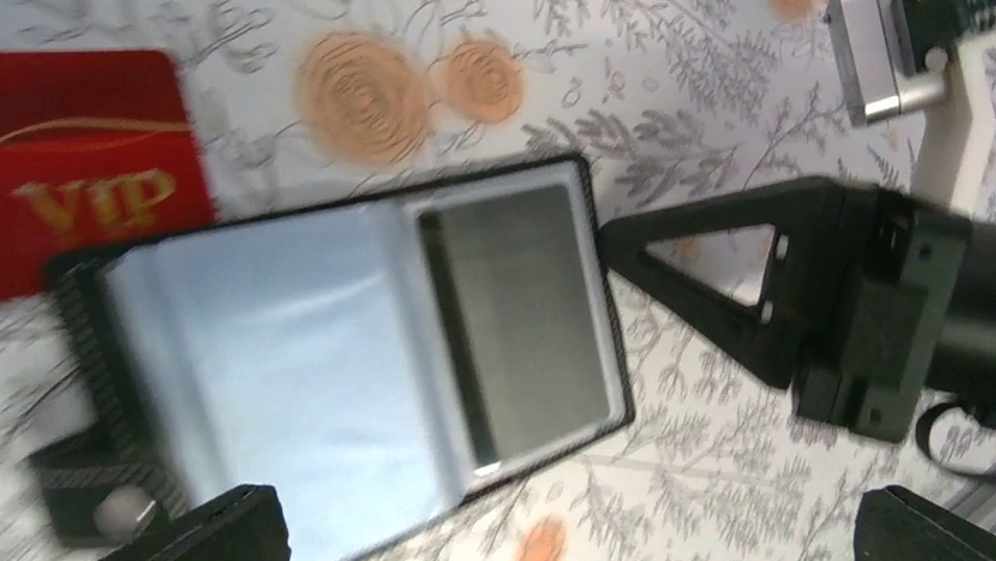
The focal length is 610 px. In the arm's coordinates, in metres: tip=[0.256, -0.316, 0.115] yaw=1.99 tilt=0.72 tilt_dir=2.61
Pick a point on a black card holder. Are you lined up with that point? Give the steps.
Black card holder: at (102, 461)
Where the gripper would land if it went straight down: (376, 409)
Error right in the image ~ -0.063 m
Error up in the image ~ 0.001 m
Image right, in the arm's axes = (cos(yaw), sin(yaw)) = (cos(1.99), sin(1.99)) = (-0.407, 0.913)
Image up, in the arm's axes = (-sin(yaw), cos(yaw)) = (-0.913, -0.407)
Move = error right * image right + error up * image up = -0.063 * (-0.407, 0.913) + 0.001 * (-0.913, -0.407) = (0.025, -0.058) m
New position = tip + move = (0.256, -0.316) + (0.025, -0.058) = (0.281, -0.374) m
Distance to move = sqrt(0.025**2 + (-0.058)**2) = 0.063 m
Lined up (within 0.02 m)? 0.063 >= 0.02, so no
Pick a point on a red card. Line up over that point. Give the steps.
Red card: at (81, 175)
Where the gripper would land if it went straight down: (376, 409)
Error right in the image ~ -0.066 m
Error up in the image ~ 0.063 m
Image right, in the arm's axes = (cos(yaw), sin(yaw)) = (cos(1.99), sin(1.99)) = (-0.407, 0.913)
Image up, in the arm's axes = (-sin(yaw), cos(yaw)) = (-0.913, -0.407)
Move = error right * image right + error up * image up = -0.066 * (-0.407, 0.913) + 0.063 * (-0.913, -0.407) = (-0.031, -0.086) m
New position = tip + move = (0.256, -0.316) + (-0.031, -0.086) = (0.225, -0.402) m
Distance to move = sqrt((-0.031)**2 + (-0.086)**2) = 0.091 m
Lined up already (within 0.02 m)? 0.091 >= 0.02, so no
